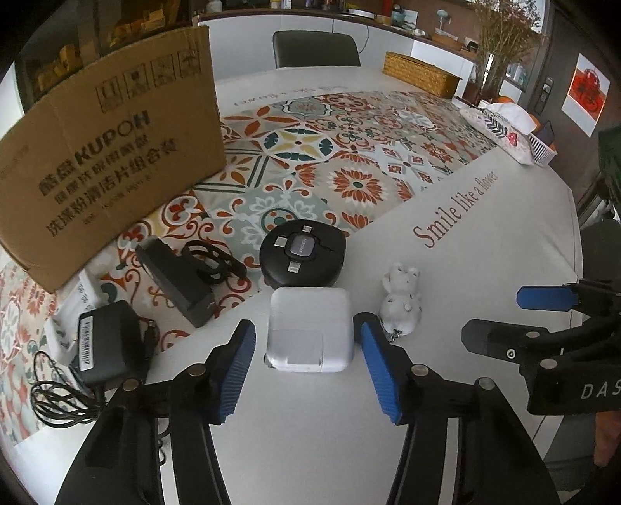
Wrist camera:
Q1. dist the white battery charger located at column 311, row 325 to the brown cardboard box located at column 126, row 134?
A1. 0.187 m.

